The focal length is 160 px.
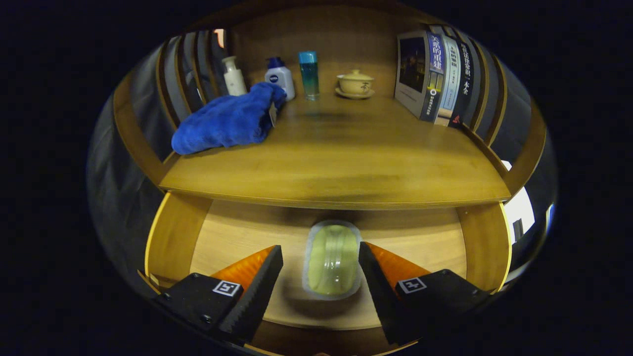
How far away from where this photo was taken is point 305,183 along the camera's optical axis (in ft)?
0.498

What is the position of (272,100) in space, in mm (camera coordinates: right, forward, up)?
(-77, 218, 155)

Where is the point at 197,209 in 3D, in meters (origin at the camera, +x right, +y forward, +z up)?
(-0.237, 0.244, -0.055)

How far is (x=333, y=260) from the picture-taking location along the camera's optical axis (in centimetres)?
18.8

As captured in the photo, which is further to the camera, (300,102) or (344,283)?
(300,102)

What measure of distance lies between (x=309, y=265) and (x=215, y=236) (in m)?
0.181

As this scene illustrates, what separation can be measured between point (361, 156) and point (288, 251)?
0.181 m

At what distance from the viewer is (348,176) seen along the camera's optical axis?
0.153 meters

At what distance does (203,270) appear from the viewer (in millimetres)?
184

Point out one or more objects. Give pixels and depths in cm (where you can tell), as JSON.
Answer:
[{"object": "drawer", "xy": [178, 237]}, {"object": "lidded cup", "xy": [355, 83], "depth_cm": 27.2}, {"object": "blue towel", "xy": [227, 121], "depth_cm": 16.5}, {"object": "pale green packet", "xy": [333, 260], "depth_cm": 18.8}, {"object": "counter", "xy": [346, 168], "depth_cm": 16.1}]

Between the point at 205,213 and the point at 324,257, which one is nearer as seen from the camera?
the point at 324,257

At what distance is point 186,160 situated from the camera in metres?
0.200

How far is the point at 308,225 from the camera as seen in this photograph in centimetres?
24.6

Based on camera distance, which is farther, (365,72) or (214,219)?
(365,72)

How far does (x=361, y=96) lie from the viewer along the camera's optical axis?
0.979 ft

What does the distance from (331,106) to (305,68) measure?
4.66 inches

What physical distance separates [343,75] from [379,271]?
0.455 meters

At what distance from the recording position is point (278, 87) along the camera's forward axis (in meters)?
0.254
